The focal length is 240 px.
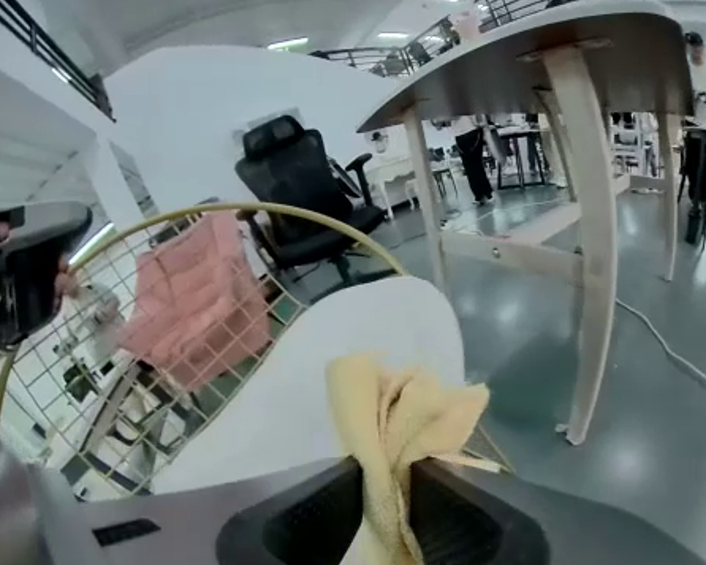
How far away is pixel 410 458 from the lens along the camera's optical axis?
8.1 cm

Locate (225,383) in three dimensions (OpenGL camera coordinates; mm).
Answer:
(-804, -585, -1325)

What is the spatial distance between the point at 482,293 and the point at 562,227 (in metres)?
0.635

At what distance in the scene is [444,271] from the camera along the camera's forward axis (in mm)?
612

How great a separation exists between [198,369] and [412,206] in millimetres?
3750

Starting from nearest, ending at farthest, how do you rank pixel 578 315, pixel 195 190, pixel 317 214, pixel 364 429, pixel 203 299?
pixel 364 429 → pixel 317 214 → pixel 578 315 → pixel 203 299 → pixel 195 190

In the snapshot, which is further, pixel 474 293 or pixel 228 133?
pixel 228 133

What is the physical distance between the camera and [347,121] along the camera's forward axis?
337.5 cm

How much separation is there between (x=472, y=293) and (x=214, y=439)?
3.725ft

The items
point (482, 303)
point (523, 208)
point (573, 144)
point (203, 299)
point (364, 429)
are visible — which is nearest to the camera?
point (364, 429)

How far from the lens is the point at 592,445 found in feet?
0.980

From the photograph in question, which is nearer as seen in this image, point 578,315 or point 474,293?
point 578,315

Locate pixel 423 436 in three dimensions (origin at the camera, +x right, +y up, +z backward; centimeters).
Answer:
(2.9, -6.5, -8.5)

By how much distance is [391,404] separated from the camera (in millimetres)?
95

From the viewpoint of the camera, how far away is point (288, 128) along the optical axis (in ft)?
4.295

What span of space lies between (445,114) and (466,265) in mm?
991

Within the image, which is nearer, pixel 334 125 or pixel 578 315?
pixel 578 315

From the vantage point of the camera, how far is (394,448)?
85 mm

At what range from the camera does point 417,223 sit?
2.758m

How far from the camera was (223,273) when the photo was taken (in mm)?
844

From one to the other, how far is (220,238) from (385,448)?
53.34 inches

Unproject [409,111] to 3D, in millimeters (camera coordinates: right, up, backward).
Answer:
(99, 348, -437)

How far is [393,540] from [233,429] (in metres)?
0.259
